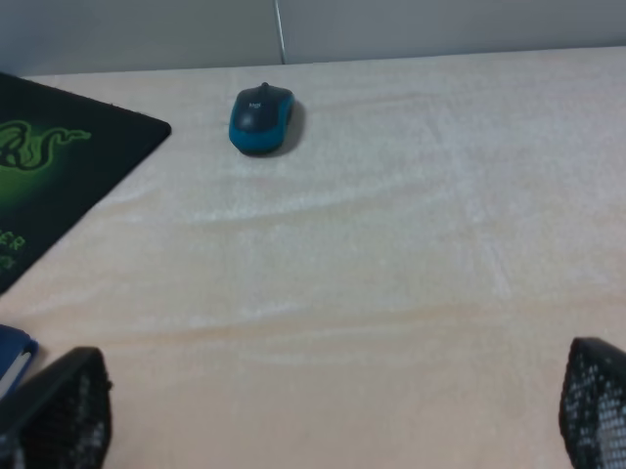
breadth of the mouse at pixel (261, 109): 5.3 centimeters
